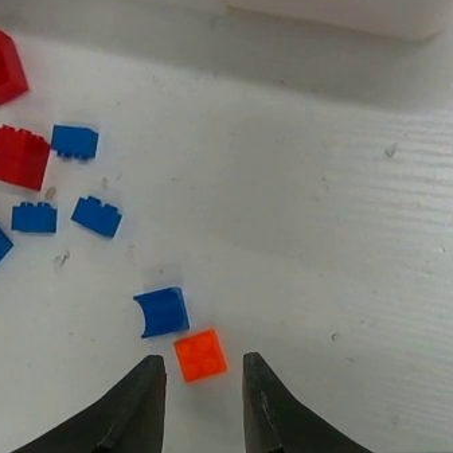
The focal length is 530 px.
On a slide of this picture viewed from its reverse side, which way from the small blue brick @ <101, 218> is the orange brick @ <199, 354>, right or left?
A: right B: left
B
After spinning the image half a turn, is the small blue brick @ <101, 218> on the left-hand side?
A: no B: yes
A
